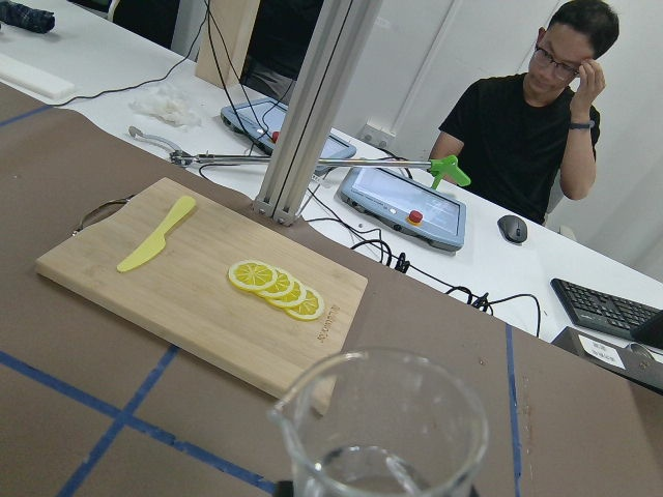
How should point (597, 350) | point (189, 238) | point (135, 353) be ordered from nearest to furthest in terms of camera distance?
point (135, 353), point (189, 238), point (597, 350)

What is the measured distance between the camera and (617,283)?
1.261 meters

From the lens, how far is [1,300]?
0.467 metres

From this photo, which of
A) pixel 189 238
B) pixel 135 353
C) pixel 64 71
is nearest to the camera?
pixel 135 353

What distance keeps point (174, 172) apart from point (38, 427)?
0.432 meters

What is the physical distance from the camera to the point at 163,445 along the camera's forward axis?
416mm

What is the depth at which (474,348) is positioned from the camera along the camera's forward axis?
0.674 meters

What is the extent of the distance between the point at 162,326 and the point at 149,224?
165mm

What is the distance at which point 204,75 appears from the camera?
129.4 centimetres

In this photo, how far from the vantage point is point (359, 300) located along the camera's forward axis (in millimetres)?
636

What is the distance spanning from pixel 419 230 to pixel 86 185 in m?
0.651

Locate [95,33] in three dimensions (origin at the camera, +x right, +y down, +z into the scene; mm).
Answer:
(-638, -575, 1287)

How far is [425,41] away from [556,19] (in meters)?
1.093

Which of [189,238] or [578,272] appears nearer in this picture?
[189,238]

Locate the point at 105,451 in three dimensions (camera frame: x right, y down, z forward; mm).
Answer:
(-188, 170, 396)

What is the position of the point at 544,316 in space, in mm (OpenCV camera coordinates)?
(443, 146, 1003)

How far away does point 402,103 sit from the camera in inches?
98.58

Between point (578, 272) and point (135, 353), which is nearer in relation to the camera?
point (135, 353)

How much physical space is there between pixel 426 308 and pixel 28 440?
50.4 cm

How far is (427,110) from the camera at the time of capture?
2.491m

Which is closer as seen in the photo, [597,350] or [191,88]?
[597,350]

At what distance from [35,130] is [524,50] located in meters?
2.175

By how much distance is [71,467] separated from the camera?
37.7cm
